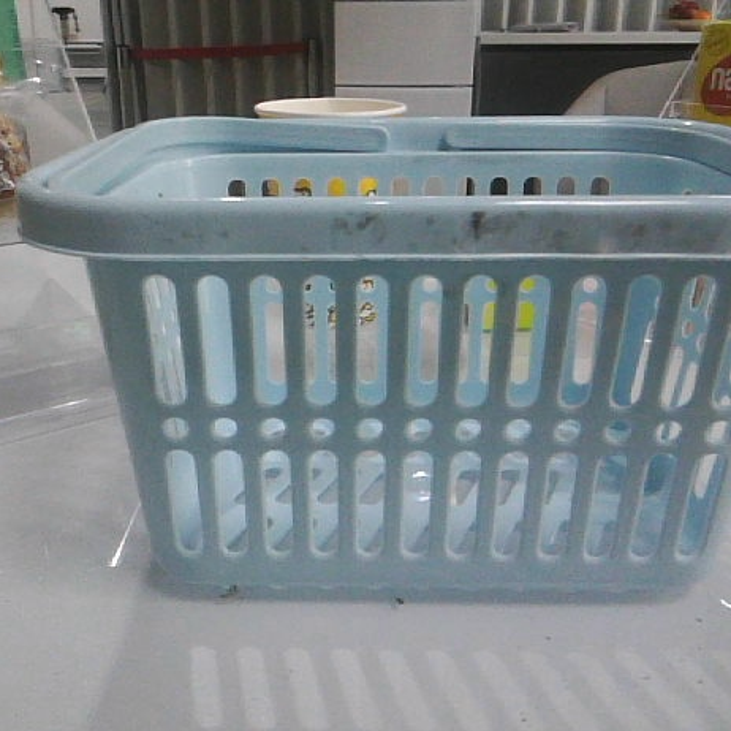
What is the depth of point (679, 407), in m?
0.297
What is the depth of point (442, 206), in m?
0.244
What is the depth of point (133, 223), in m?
0.247
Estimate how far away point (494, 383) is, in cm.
29.2
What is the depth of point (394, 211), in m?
0.245
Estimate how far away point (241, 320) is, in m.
0.282
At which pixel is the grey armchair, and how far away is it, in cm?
(655, 87), 165.3 cm
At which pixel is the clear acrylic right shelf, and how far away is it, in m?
(685, 90), 0.656 m
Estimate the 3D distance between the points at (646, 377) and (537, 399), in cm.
4.1
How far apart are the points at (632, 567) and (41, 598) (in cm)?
26.0
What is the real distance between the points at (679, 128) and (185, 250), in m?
0.306
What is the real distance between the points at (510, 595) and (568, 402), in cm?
10.3
